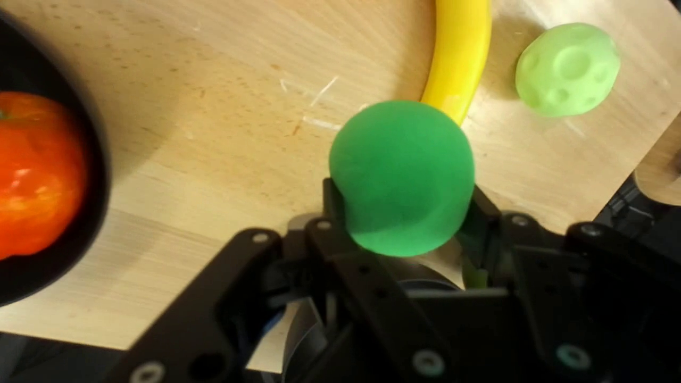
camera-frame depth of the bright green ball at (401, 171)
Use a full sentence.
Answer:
The camera depth at the bright green ball at (401, 171) is 141 millimetres.
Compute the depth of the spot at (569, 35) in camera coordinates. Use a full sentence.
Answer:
The spot at (569, 35) has a depth from the camera of 264 millimetres.
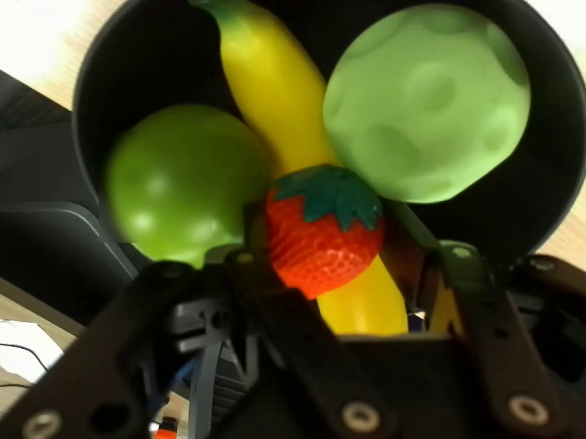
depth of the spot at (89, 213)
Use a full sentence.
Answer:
The camera depth at the spot at (89, 213) is 972 millimetres.
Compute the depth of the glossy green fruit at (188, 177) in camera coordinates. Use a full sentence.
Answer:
The glossy green fruit at (188, 177) has a depth from the camera of 159 millimetres.
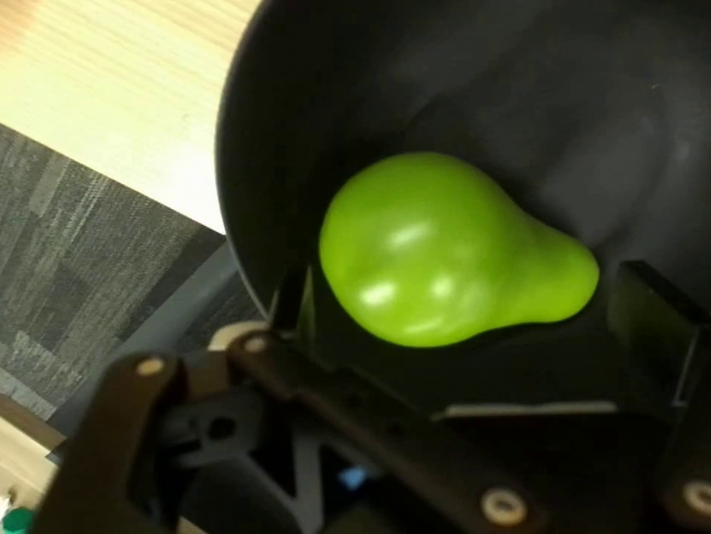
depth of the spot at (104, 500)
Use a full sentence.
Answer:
The camera depth at the spot at (104, 500) is 76 millimetres.
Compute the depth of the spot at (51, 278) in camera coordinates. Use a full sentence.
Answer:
The spot at (51, 278) has a depth from the camera of 1511 millimetres.
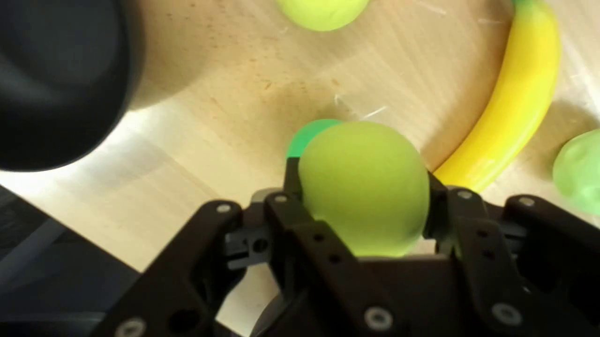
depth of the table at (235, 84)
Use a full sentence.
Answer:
The camera depth at the table at (235, 84) is 263 millimetres.
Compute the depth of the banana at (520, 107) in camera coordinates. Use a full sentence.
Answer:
The banana at (520, 107) has a depth from the camera of 226 millimetres.
